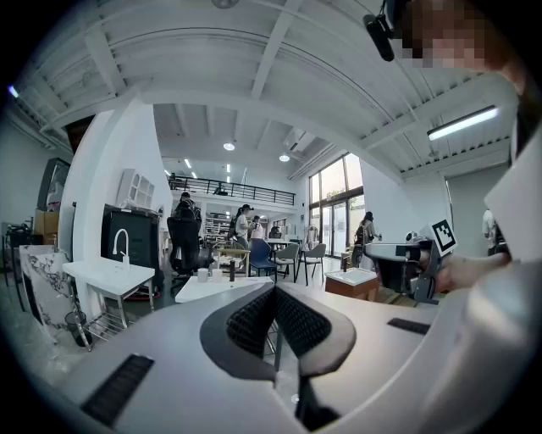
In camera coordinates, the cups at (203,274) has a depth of 35.6in.
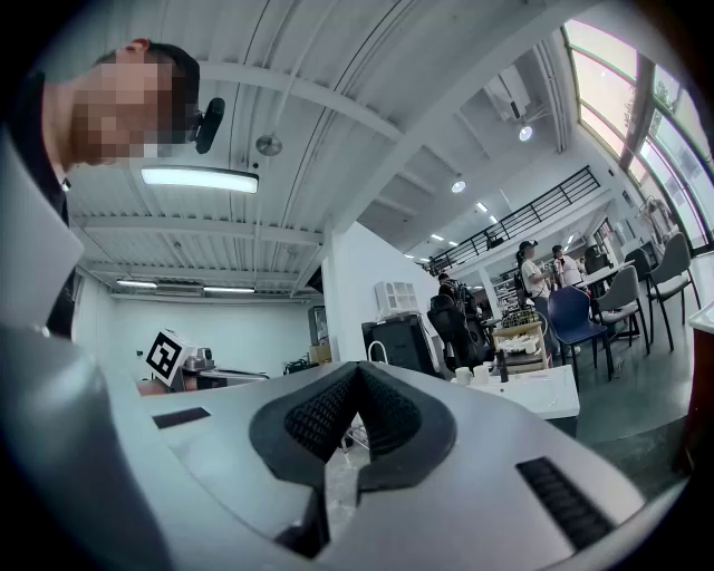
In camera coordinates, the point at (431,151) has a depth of 173.1in.
